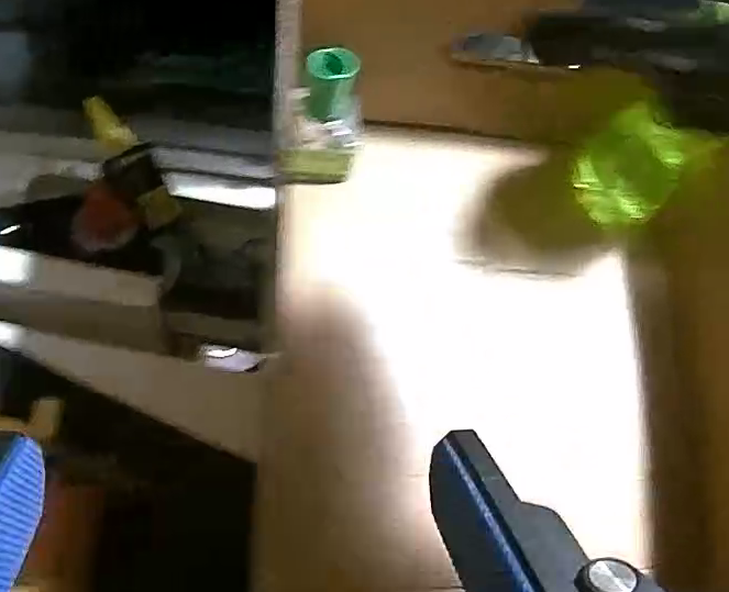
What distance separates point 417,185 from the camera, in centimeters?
About 41 centimeters from the camera.

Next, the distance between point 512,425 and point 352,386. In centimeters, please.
Estimated: 9 centimeters.

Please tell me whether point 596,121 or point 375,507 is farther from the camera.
Point 596,121, I'd say.

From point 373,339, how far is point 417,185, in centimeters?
roughly 10 centimeters

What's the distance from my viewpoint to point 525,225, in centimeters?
It's roughly 42 centimeters from the lens.

